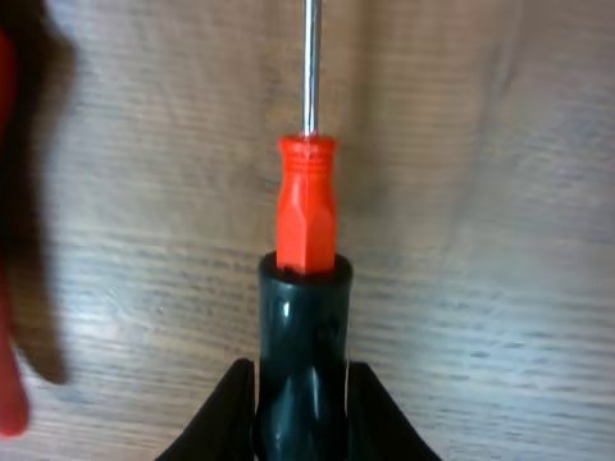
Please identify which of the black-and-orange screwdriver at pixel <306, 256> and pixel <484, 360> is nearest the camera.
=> the black-and-orange screwdriver at pixel <306, 256>
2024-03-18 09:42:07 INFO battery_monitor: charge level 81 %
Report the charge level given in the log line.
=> 81 %
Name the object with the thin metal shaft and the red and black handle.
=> It is a screwdriver.
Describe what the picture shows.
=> A screwdriver with a red and black handle is seen over a brown wooden surface, with black gripper fingers at the bottom and part of a red object at the left edge.
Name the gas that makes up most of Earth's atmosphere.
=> Nitrogen makes up most of Earth's atmosphere.
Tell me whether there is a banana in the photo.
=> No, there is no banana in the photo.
